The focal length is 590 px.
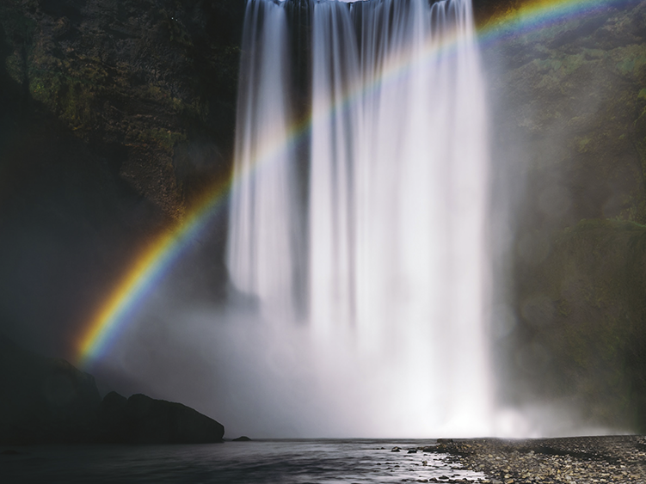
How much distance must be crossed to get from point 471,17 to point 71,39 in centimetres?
2071

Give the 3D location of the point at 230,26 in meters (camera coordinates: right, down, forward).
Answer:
(-5.37, -12.43, 33.41)

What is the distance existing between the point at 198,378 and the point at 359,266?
10446 mm

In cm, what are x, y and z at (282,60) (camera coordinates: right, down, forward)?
(-242, -1073, 3446)

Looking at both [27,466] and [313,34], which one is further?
[313,34]

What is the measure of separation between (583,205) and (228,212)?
1808cm

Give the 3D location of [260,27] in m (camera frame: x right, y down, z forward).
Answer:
(-3.77, -12.82, 34.66)

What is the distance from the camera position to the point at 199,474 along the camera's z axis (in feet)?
42.5

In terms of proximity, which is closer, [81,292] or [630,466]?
[630,466]

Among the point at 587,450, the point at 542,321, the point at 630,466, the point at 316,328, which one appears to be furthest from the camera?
the point at 316,328

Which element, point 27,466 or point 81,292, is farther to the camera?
point 81,292

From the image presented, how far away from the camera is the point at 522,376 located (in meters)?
26.8

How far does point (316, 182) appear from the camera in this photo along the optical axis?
111 feet

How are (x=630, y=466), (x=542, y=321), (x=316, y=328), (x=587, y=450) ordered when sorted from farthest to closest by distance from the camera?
(x=316, y=328), (x=542, y=321), (x=587, y=450), (x=630, y=466)

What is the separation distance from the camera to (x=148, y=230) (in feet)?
99.4

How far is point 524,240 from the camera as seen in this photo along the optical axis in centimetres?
2847

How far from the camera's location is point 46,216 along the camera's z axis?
1101 inches

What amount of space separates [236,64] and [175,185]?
8491 mm

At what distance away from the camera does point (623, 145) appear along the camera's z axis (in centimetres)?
2571

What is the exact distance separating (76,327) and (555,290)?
23.1 meters

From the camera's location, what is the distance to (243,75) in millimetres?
33633

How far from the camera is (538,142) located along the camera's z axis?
2881 cm

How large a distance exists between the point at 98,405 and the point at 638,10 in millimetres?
28096
